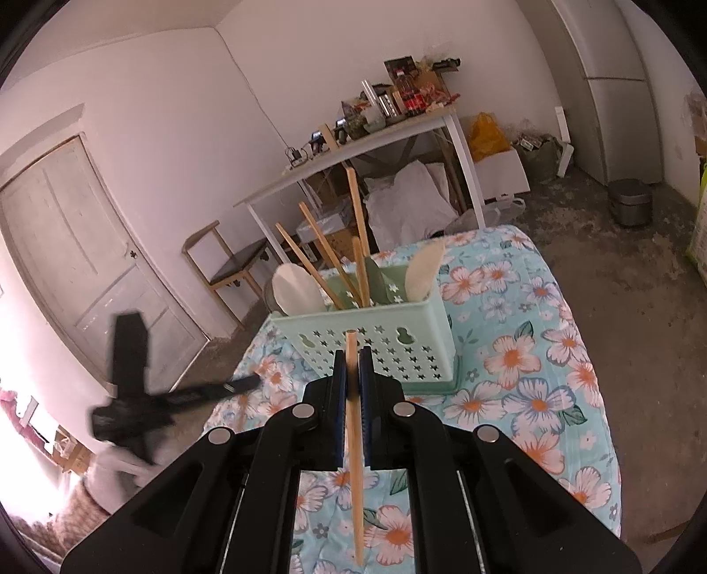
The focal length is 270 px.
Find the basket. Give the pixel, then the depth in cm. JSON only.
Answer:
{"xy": [375, 335], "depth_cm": 25.9}

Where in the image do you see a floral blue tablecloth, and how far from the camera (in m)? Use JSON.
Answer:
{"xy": [530, 353], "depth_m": 0.252}

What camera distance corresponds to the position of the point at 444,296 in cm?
38.4

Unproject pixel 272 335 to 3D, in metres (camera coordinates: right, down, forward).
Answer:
(-0.157, 0.088, 0.531)

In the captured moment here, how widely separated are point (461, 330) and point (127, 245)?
1.990 metres

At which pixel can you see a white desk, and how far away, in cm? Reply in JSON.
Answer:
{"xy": [353, 150], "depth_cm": 99.5}

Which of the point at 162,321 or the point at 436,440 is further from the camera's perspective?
the point at 162,321

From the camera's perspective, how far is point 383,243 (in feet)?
5.247

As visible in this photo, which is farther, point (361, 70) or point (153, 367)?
point (361, 70)

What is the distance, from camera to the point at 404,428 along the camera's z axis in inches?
2.83

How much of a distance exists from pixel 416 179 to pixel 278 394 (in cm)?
145.0

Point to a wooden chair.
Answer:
[225, 260]

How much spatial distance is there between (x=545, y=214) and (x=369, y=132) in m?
1.100

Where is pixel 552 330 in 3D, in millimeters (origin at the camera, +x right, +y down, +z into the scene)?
(244, 46, 259)

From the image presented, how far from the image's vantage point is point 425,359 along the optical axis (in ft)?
0.854

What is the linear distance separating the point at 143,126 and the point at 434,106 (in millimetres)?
1972

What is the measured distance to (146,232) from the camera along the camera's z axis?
140.0 cm

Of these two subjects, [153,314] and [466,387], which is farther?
[153,314]

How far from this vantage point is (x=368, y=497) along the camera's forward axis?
8.51 inches

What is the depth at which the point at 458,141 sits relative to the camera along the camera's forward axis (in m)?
0.824

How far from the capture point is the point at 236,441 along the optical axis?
6.6cm
